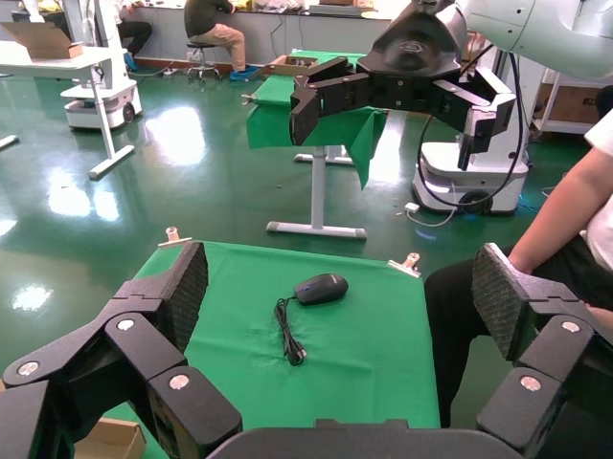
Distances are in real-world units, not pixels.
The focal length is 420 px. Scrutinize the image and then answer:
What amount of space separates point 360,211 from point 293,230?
0.49 metres

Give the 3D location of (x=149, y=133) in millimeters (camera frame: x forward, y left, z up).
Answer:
(3725, 1385, 853)

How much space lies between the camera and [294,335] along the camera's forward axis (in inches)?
29.29

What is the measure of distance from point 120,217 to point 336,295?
2134mm

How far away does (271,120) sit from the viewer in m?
1.88

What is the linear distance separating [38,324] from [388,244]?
5.725 ft

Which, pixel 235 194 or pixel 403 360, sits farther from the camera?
pixel 235 194

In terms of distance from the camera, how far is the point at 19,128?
146.60 inches

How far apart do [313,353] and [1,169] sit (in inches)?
129.18

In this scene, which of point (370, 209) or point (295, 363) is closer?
point (295, 363)

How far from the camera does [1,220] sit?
2.50m

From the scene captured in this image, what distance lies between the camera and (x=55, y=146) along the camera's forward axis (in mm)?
3414

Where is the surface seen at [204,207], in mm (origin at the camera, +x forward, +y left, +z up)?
(2711, 656, 145)

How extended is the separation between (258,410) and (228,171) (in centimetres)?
270.2

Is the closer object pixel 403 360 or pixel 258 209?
pixel 403 360

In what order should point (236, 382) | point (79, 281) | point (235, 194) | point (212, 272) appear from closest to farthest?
point (236, 382), point (212, 272), point (79, 281), point (235, 194)

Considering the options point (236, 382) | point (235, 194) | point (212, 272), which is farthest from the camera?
point (235, 194)

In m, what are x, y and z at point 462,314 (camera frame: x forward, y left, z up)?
(0.754, -0.285, -0.155)

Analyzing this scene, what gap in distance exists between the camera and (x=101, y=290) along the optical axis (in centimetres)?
203.2

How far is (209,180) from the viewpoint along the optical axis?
3.03m

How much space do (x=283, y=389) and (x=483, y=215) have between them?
234.4cm

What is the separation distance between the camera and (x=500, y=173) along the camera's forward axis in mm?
2377

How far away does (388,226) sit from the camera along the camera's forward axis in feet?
8.17
